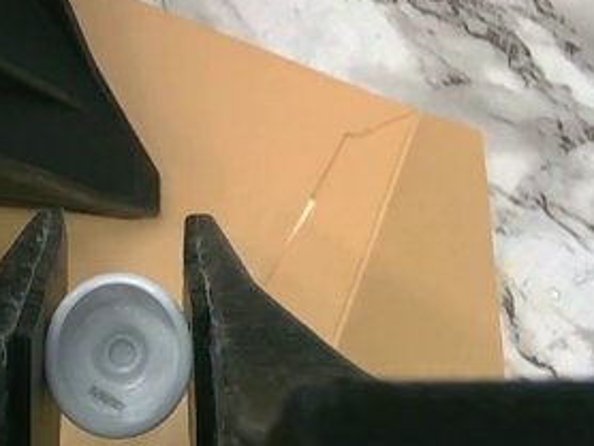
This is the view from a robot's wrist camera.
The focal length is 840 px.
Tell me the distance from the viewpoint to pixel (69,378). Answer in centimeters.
11.1cm
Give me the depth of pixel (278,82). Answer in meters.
0.239m
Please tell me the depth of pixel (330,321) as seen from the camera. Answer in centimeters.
22.8cm
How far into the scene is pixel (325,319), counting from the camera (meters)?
0.228m
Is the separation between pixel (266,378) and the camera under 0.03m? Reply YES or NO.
NO
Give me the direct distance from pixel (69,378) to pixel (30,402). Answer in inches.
0.6in
